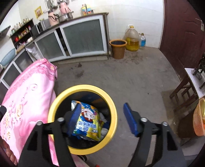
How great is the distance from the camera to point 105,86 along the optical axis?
91.5cm

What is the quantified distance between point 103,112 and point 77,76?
81.1 cm

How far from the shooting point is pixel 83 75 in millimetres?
1090

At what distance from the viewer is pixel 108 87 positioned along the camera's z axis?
2.977 ft

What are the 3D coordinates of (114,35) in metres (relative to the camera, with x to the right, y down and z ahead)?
(0.248, -0.975, 1.361)

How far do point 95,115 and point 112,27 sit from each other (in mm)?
1527

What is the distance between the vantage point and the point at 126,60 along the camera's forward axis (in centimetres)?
119.5

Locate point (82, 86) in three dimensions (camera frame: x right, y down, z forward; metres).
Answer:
(-0.085, 0.012, 0.325)

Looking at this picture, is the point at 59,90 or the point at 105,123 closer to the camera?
the point at 105,123

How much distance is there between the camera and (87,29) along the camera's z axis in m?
0.849

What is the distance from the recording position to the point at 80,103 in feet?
1.190

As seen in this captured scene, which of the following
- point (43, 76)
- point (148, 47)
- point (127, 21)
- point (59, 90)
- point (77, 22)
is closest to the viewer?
point (43, 76)

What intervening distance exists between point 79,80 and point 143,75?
0.861m

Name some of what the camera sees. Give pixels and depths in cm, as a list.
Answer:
- yellow-and-blue snack wrapper (88, 122): 32.0 cm
- yellow-rimmed bin (114, 106): 24.7 cm
- concrete floor (128, 79): 93.4 cm

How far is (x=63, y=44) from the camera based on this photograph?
1068mm

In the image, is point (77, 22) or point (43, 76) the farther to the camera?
point (77, 22)

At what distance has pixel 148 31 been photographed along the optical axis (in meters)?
1.137

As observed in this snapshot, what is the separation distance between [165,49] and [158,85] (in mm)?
969
